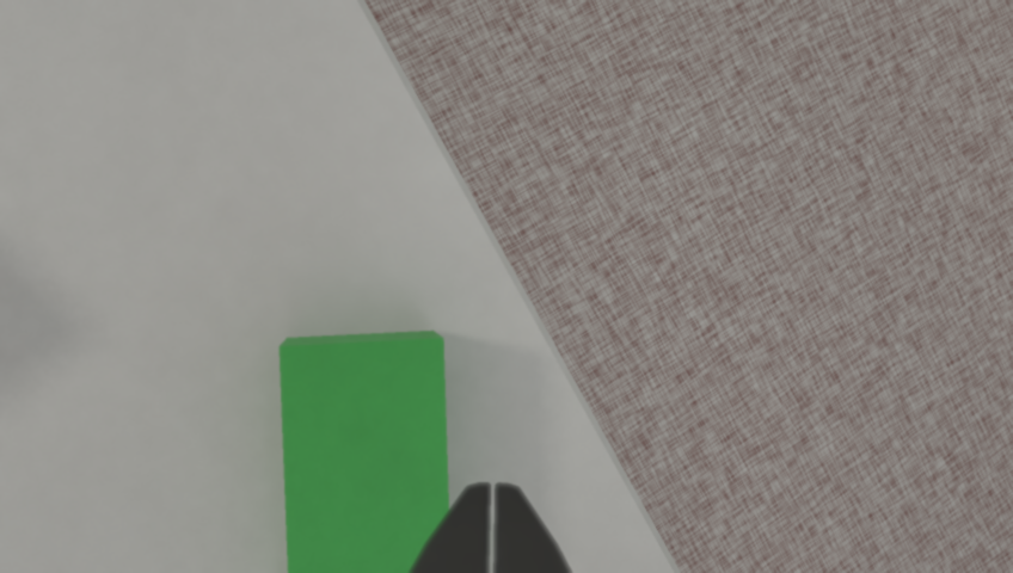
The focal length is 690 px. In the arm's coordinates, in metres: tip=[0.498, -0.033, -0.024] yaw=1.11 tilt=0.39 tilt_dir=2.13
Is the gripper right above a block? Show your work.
Block: pixel (362, 449)
Going straight down, the gripper lands at: (443, 415)
Error right in the image: about -0.020 m
Error up in the image: about -0.003 m
Image right, in the arm's axes = (cos(yaw), sin(yaw)) = (cos(1.11), sin(1.11)) = (0.445, 0.896)
Image up, in the arm's axes = (-sin(yaw), cos(yaw)) = (-0.896, 0.445)
Move = error right * image right + error up * image up = -0.020 * (0.445, 0.896) + (-0.003) * (-0.896, 0.445) = (-0.006, -0.019) m
Target = tip + move = (0.498, -0.033) + (-0.006, -0.019) = (0.492, -0.052) m
Distance to move = sqrt((-0.006)^2 + (-0.019)^2) = 0.01992 m
Lined up (within 0.02 m)? 0.01992 < 0.02, so yes
